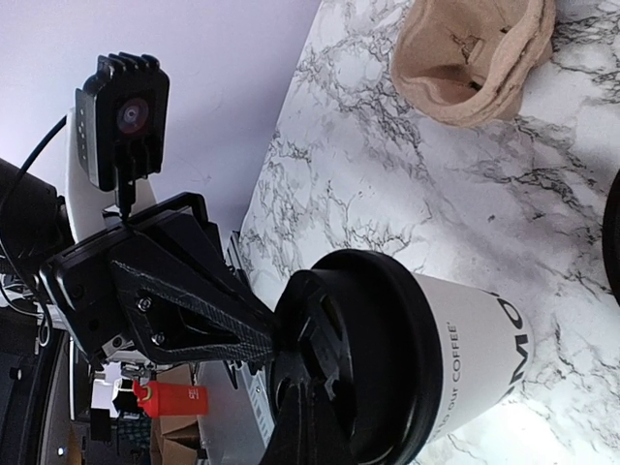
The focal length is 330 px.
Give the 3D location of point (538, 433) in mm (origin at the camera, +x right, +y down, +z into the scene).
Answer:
(123, 106, 121)

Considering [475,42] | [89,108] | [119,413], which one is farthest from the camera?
[119,413]

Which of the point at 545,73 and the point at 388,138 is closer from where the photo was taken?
the point at 545,73

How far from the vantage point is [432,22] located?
0.588 ft

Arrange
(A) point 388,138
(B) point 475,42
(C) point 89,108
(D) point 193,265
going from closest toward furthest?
(C) point 89,108
(D) point 193,265
(B) point 475,42
(A) point 388,138

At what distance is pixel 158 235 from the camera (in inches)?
5.73

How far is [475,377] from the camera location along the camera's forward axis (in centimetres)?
9.5

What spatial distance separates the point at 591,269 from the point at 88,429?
12.473 ft

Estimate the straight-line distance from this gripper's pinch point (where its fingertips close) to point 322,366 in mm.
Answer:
15

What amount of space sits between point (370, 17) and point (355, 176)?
0.200 metres

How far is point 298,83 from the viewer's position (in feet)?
1.641

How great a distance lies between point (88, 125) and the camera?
0.346 ft

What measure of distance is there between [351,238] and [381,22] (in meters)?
0.239

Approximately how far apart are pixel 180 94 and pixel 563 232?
0.571 m

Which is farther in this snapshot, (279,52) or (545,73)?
(279,52)

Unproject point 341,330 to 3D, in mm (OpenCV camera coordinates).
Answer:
(11, 28, 90)

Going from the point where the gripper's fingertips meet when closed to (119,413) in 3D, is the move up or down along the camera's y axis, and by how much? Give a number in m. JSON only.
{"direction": "down", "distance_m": 1.963}

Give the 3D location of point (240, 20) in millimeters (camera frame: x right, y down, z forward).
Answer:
(-107, -363, 498)

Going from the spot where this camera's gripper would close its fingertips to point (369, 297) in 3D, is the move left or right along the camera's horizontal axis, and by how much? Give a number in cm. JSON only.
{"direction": "right", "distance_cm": 1.9}

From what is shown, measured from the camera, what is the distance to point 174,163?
0.578 metres

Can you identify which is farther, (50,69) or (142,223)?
(50,69)

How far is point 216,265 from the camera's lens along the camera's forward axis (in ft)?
0.445

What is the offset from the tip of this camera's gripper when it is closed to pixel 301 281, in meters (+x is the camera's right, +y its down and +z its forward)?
(-0.001, -0.034, 0.024)

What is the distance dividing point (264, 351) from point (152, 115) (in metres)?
0.105

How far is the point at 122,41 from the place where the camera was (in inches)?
17.43

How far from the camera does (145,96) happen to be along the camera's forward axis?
11.5 cm

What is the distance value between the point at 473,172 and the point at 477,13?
11.2cm
